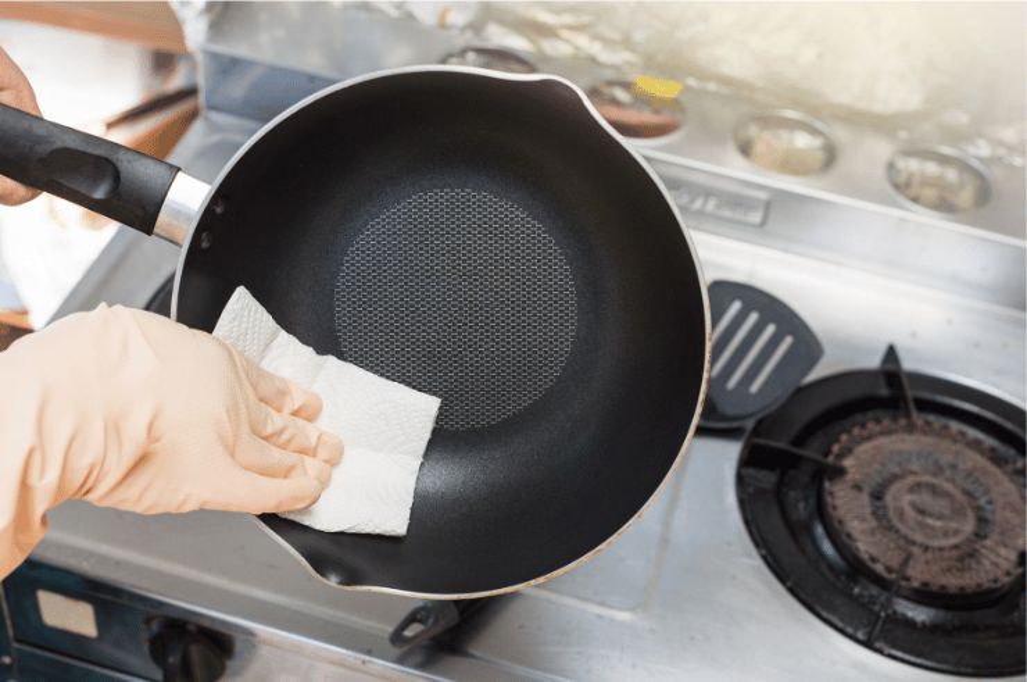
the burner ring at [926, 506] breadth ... 13 centimetres
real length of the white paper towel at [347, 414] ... 15 centimetres
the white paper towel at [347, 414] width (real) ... 9 centimetres
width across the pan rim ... 26 centimetres
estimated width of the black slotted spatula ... 8 centimetres
